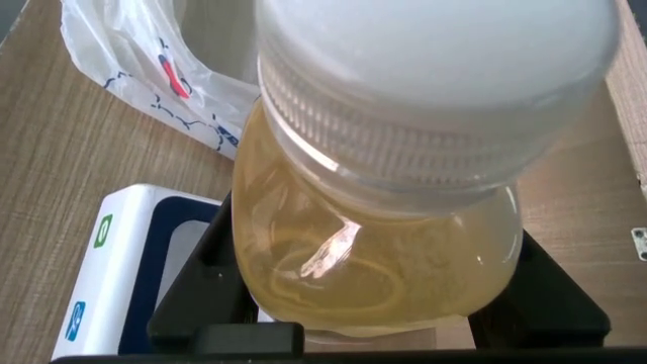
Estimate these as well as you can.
Query: What's the distance to the point at <207, 113> from the camera position?
Result: 230 mm.
Query: The point at <226, 153> vs the point at <21, 121>: how much deeper into the scene is the first?
Result: 66 mm.
Query: How much farther away does the point at <182, 232> sit than the point at <112, 299>?
Result: 25 mm.
Query: Tell me the distance between the camera and the point at <105, 95>.
Result: 221 mm.
